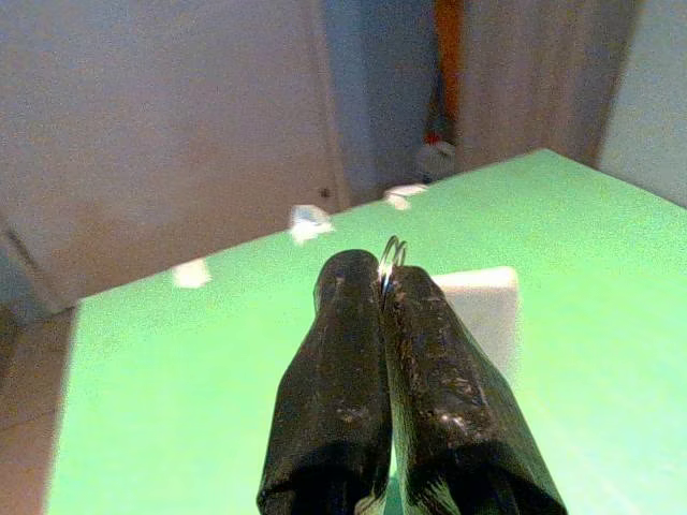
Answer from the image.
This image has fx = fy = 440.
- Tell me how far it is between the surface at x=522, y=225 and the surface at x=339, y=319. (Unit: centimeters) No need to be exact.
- Measured in 3D, the distance from the surface at x=522, y=225 to the surface at x=339, y=319 is 44 centimeters.
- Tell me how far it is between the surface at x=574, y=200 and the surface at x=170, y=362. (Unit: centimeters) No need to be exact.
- Measured in 3D, the distance from the surface at x=574, y=200 to the surface at x=170, y=362 is 45 centimeters.
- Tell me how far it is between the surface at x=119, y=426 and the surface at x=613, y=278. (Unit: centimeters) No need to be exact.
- Measured in 3D, the distance from the surface at x=119, y=426 to the surface at x=613, y=278 is 42 centimeters.
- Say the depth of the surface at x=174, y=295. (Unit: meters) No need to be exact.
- The surface at x=174, y=295 appears at a camera distance of 0.44 meters.
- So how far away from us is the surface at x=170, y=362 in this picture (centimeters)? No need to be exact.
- The surface at x=170, y=362 lies at roughly 37 centimeters from the camera.
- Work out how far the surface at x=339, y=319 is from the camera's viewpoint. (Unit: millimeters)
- The z-distance from the camera to the surface at x=339, y=319 is 70 millimeters.
